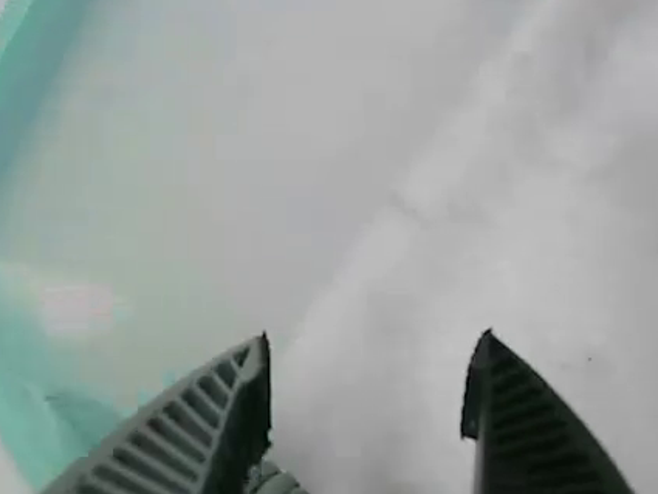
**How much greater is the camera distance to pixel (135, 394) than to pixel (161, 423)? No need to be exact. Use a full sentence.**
Pixel (135, 394) sits deeper in the scene than pixel (161, 423), by 0.10 m.

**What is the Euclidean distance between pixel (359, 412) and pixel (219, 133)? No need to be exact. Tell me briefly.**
The Euclidean distance from pixel (359, 412) to pixel (219, 133) measures 0.08 m.

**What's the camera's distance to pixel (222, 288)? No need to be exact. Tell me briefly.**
The camera is separated from pixel (222, 288) by 0.19 m.

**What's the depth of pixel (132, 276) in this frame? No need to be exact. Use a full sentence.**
The distance from the camera to pixel (132, 276) comes out to 0.20 m.

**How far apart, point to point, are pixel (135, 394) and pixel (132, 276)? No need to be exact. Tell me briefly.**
The distance from pixel (135, 394) to pixel (132, 276) is 0.03 m.

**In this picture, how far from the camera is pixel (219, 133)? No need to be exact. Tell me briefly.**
Along the camera's viewing axis, pixel (219, 133) is 0.19 m out.

